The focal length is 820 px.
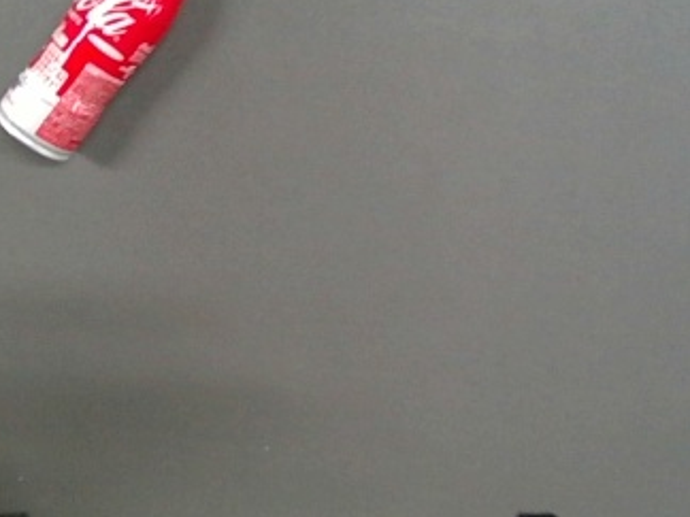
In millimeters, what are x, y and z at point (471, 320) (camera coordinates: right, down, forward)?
(86, 42, 564)

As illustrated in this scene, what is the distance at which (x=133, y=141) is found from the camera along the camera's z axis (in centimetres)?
52.9

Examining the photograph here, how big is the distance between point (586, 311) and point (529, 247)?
0.061 m

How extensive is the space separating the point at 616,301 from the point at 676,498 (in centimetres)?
15.9

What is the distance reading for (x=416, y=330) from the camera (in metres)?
0.564

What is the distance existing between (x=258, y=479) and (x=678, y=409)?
300 mm

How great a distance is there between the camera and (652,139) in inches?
21.35

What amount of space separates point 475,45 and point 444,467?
29.1 cm

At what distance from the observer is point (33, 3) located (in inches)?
20.01

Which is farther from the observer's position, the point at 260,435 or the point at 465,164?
the point at 260,435

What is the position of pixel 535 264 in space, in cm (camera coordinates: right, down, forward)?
(12.8, 0.4, 55.7)

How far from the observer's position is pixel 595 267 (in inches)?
22.03

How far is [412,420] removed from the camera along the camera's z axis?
0.579 meters

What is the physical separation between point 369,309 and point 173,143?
17.1 centimetres

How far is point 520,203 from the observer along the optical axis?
548mm

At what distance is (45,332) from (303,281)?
0.590 feet

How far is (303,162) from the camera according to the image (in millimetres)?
536

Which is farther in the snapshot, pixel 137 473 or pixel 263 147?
pixel 137 473

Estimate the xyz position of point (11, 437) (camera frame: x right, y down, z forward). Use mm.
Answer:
(-235, 126, 569)

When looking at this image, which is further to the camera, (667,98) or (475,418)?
(475,418)

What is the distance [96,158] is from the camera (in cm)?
53.0
